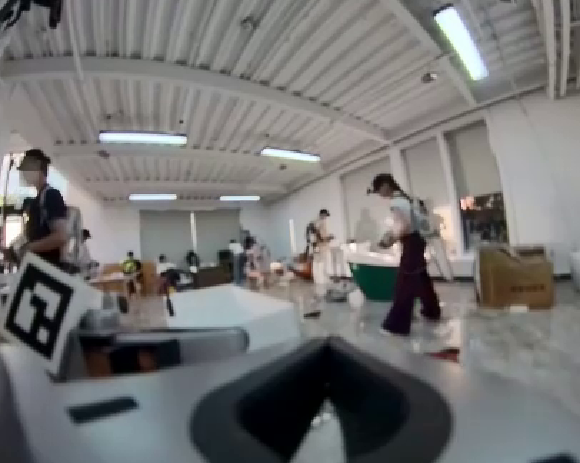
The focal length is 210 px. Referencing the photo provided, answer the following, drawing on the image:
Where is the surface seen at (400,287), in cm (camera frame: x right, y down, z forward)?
(97.6, 51.0, 171.1)

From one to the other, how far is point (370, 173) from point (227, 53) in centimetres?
364.3

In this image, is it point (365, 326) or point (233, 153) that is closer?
point (365, 326)

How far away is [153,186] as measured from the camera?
16.900 feet

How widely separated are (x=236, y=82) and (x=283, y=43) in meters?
0.714

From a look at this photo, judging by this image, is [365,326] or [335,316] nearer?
[365,326]

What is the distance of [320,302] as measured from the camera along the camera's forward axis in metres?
3.303

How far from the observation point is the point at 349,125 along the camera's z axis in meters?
3.154

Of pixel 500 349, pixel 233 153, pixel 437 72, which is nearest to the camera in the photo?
pixel 500 349

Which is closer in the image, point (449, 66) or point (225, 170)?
point (449, 66)

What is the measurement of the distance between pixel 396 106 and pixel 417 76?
2.413 ft

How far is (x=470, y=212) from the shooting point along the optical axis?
275.8 cm

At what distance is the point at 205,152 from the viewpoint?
3885 millimetres

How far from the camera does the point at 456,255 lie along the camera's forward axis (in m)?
2.956

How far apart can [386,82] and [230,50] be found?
1.961 m

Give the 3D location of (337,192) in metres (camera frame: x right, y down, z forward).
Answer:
(1.167, -0.980, 5.145)

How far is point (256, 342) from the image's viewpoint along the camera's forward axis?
45.48 inches

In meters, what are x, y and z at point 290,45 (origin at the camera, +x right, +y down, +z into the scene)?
(-0.061, -1.900, 1.806)

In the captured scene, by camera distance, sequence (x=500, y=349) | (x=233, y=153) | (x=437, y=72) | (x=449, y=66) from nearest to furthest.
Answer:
(x=500, y=349) → (x=449, y=66) → (x=437, y=72) → (x=233, y=153)

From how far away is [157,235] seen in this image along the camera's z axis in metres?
5.917

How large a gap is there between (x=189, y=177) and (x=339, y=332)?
5.136 meters

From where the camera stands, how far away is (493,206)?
7.902ft

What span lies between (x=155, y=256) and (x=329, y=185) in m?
5.302
